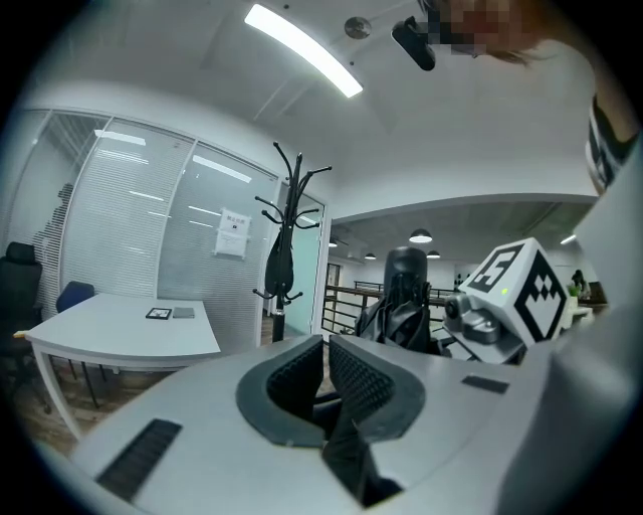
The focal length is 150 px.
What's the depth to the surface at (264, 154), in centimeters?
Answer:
171.3 cm from the camera.
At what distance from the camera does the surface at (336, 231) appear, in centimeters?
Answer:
It's about 488.1 cm away.
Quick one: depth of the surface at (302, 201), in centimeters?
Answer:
244.9 cm from the camera.
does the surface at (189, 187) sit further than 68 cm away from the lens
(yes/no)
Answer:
Yes
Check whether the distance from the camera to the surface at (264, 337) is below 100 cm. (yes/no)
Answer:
No
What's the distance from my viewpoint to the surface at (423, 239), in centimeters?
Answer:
About 292.9 cm.
